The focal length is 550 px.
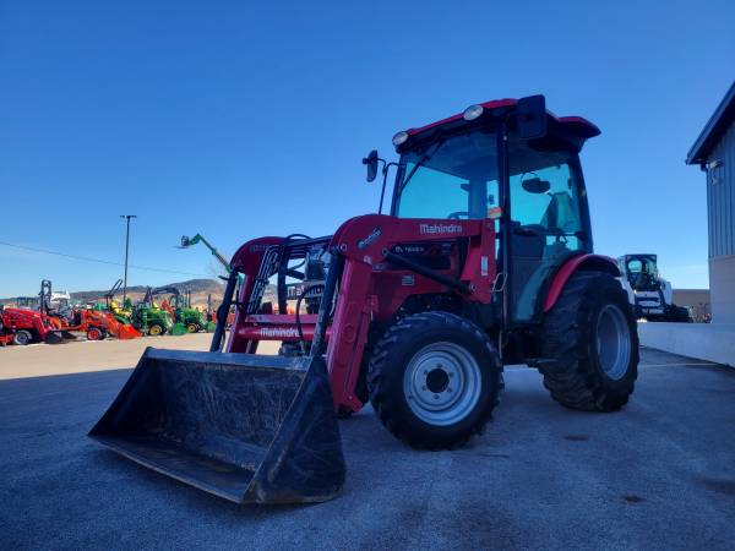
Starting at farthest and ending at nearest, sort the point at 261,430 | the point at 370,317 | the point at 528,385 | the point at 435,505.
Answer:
the point at 528,385, the point at 370,317, the point at 261,430, the point at 435,505

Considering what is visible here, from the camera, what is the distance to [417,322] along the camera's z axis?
3.80m

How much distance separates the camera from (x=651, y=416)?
16.5 feet

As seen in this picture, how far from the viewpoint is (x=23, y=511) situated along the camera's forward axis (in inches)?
113

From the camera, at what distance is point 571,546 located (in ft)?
7.67

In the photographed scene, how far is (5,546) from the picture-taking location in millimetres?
2434

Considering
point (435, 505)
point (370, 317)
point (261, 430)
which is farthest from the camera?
point (370, 317)

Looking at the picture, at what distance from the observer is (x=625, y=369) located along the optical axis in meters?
5.52

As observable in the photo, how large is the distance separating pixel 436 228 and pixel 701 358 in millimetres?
8504

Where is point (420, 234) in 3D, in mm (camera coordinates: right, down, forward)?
(419, -323, 4293)

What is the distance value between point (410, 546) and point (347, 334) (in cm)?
163

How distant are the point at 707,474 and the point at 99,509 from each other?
3.49m

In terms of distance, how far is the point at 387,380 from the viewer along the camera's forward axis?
141 inches

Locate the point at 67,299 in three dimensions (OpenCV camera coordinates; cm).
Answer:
(-1869, 149, 3406)

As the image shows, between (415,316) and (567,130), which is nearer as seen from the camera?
(415,316)

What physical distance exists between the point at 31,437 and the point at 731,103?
51.1 feet

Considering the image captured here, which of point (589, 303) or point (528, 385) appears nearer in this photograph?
point (589, 303)

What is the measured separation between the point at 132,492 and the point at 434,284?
2.65 m

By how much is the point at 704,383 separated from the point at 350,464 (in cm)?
573

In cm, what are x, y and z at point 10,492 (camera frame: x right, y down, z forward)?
(-209, 127, 319)

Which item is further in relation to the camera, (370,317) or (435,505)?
(370,317)

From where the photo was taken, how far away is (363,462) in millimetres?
3590

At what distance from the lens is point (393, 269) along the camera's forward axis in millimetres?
4414
